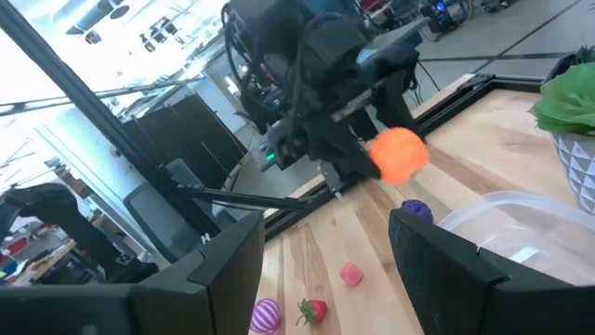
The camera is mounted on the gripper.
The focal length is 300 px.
Suppose the image is mirrored top-to-bottom; is the small red strawberry at pixel 312,307 then positioned higher in it than the orange ball?
Yes.

When adding a border on one side to centre the orange ball, which side gets the border, right or left?
Right.

Suppose the orange ball and the small red strawberry at pixel 312,307 were aligned directly in front of the lens, one behind the other. Which would hide the other, the small red strawberry at pixel 312,307 or the orange ball?
The orange ball.

For a person standing where the camera is and facing the same way, which hand, right or left, is farther from the orange ball?
Left.

